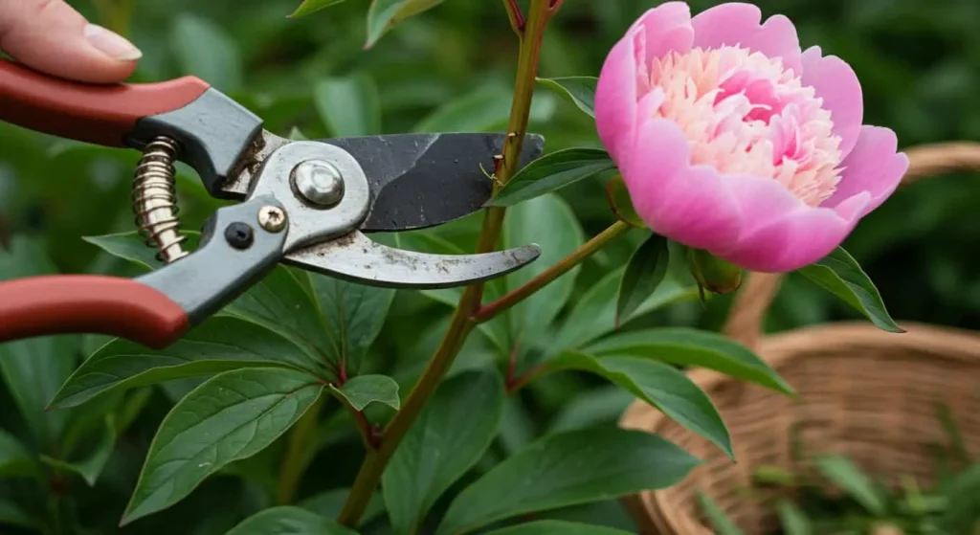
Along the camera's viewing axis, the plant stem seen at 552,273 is 0.337 m out.
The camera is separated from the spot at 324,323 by 0.383 m.
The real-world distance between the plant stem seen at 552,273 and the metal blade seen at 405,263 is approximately 0.034 m.
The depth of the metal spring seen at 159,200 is 0.327 m.
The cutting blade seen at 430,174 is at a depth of 0.368 m.
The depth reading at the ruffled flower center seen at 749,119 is 0.321 m.
